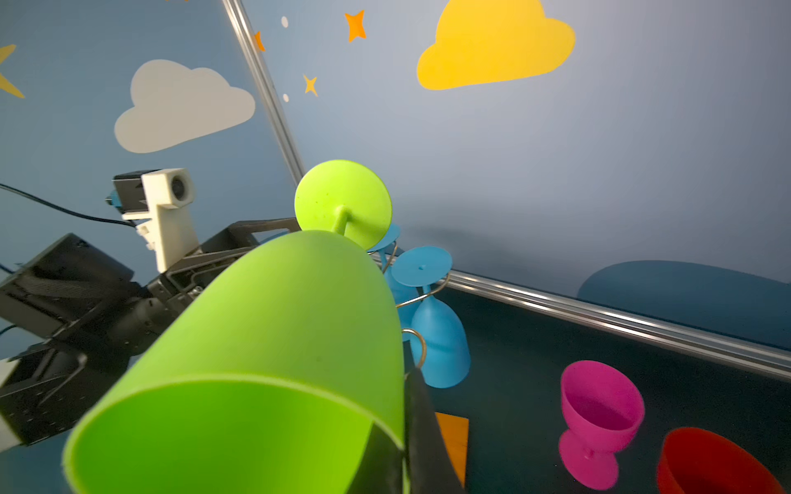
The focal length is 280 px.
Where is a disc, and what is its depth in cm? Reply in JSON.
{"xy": [339, 186], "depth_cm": 18.3}
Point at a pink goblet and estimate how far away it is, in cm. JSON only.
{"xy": [602, 400], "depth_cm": 38.8}
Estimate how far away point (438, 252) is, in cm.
36.0
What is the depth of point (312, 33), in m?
0.627
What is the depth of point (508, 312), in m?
0.672
